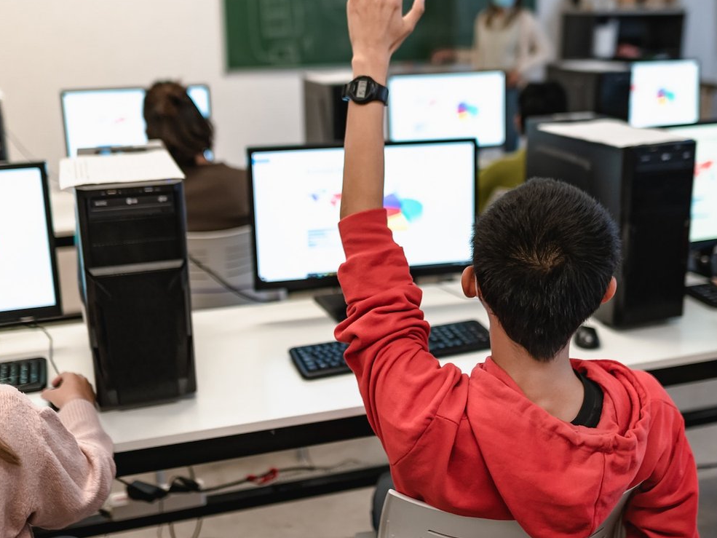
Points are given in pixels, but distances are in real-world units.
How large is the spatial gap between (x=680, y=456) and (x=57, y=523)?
86cm

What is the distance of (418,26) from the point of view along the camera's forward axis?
203 inches

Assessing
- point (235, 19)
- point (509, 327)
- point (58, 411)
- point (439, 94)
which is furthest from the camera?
point (235, 19)

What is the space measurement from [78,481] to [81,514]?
5cm

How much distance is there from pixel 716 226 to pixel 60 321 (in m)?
1.75

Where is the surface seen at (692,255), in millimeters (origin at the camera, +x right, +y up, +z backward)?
(985, 39, -2286)

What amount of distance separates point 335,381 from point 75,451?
1.94ft

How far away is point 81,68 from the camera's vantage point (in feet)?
14.7

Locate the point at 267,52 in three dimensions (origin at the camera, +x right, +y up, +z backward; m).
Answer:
(-0.57, 1.35, -4.85)

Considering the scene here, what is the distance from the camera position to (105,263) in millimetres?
1414

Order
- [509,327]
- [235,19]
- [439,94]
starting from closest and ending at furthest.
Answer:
1. [509,327]
2. [439,94]
3. [235,19]

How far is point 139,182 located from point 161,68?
11.4ft

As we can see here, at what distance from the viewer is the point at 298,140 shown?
5.10 meters

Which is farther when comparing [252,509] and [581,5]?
[581,5]

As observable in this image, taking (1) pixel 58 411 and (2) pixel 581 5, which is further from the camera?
(2) pixel 581 5

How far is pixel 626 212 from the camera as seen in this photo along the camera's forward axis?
1710 millimetres

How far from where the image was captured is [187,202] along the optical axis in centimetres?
224

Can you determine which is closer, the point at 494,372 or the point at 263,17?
the point at 494,372

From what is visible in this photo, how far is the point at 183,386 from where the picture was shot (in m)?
1.54

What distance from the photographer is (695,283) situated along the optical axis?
2.11 metres

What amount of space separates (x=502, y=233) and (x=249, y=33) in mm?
4156

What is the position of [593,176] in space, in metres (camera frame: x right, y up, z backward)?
(0.55, 0.22, -1.80)

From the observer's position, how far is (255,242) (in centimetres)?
183
